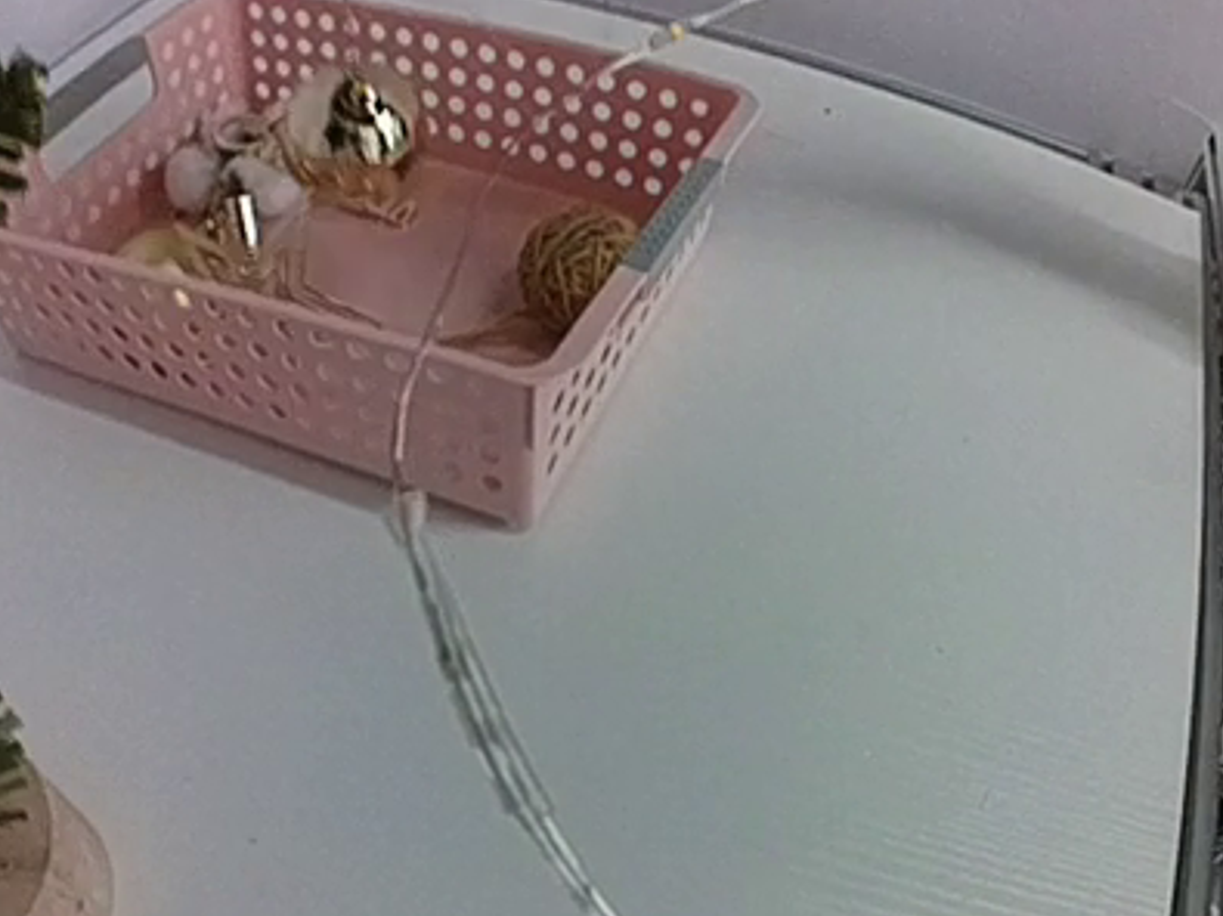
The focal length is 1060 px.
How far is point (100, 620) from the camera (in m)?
0.322
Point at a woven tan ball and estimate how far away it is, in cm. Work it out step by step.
Position in the image: (574, 252)
Edge pixels: (529, 309), (601, 212)
Apparent span = sqrt((601 - 529)**2 + (309 - 212)**2) = 121 px
Real span ~ 4.8 cm
Distance from the camera = focal length * real span / apparent span = 1060 * 4.8 / 121 = 42.0 cm
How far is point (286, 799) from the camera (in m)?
0.303
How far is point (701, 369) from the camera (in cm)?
43.1
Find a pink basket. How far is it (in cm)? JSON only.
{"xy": [264, 366], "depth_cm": 33.3}
